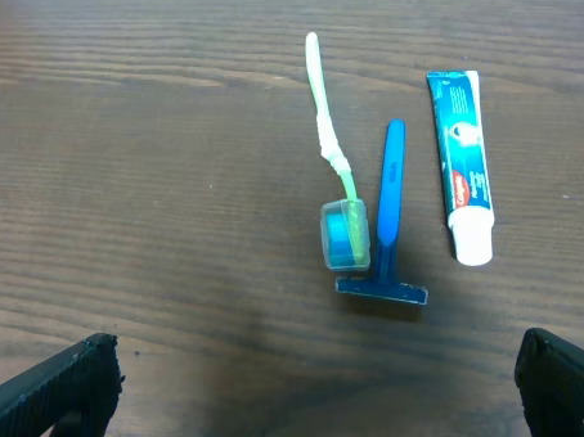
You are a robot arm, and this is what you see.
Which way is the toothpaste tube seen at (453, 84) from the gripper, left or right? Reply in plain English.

In the photo, the toothpaste tube seen at (453, 84) is found to the right of the gripper.

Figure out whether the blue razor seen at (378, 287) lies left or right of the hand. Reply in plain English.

Compared with the jaws, the blue razor seen at (378, 287) is off to the right.

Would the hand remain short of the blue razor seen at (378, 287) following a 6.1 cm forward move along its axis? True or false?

True.

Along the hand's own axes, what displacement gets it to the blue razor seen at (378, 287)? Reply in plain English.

The TCP reaches the blue razor seen at (378, 287) after a tool-frame translation of 3.3 cm to the right, 4.8 cm down and 8.8 cm forward.

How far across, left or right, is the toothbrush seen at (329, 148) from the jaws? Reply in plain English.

In the left-right direction, the toothbrush seen at (329, 148) is displaced from the claw by 1.3 cm to the right.

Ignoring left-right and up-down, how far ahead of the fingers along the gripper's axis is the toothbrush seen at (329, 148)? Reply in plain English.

The approach depth from the fingertips to the toothbrush seen at (329, 148) is about 17.0 cm.

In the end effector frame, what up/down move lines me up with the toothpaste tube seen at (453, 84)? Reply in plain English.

To line the gripper up with the toothpaste tube seen at (453, 84) in its own frame, it must move 2.7 cm up.

